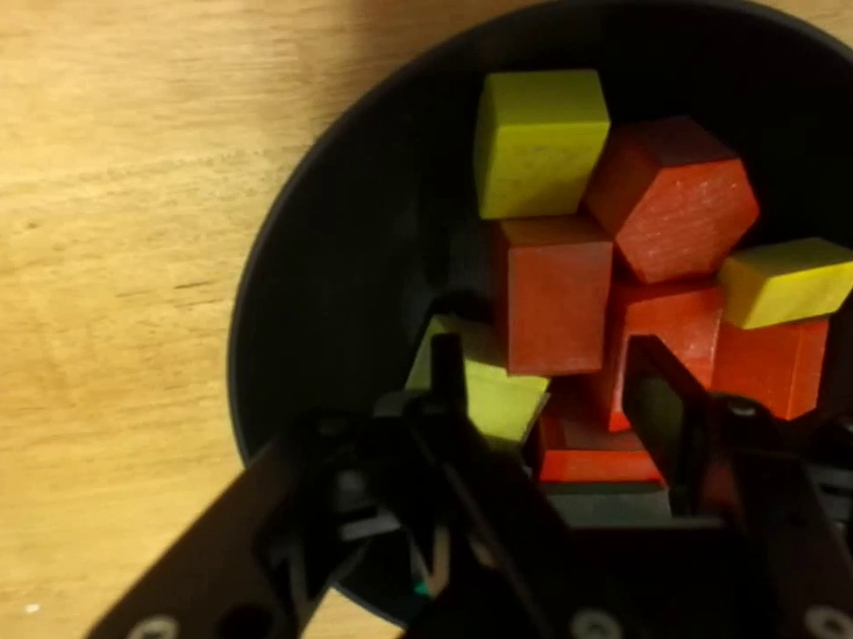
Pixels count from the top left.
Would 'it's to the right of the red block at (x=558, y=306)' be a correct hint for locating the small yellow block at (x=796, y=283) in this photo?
yes
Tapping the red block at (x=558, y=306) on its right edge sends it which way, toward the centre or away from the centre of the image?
toward the centre
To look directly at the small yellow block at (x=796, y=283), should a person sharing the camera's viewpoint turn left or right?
right
